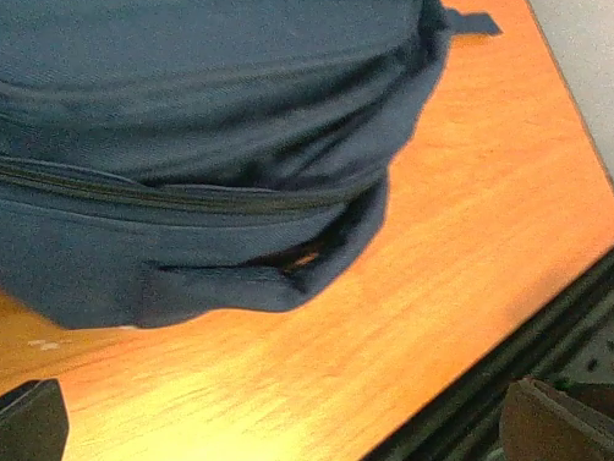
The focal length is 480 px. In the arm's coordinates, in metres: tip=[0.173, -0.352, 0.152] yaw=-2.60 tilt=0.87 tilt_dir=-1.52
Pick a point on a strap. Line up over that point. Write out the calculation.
Strap: at (476, 22)
Going straight down, the gripper lands at: (133, 398)
Gap right in the picture ≈ 0.263 m
Gap up in the picture ≈ 0.306 m
Picture right, in the arm's axes = (cos(yaw), sin(yaw)) = (cos(-2.60), sin(-2.60)) = (-0.857, -0.516)
Picture up, in the arm's axes = (-sin(yaw), cos(yaw)) = (0.516, -0.857)
Move = gap right × picture right + gap up × picture up = 0.263 × (-0.857, -0.516) + 0.306 × (0.516, -0.857) = (-0.067, -0.398) m
New position = tip + move = (0.173, -0.352) + (-0.067, -0.398) = (0.106, -0.750) m
Length of the move = √((-0.067)² + (-0.398)²) = 0.404 m
Lined up before moving (within 0.02 m)? 0.404 ≥ 0.02, so no
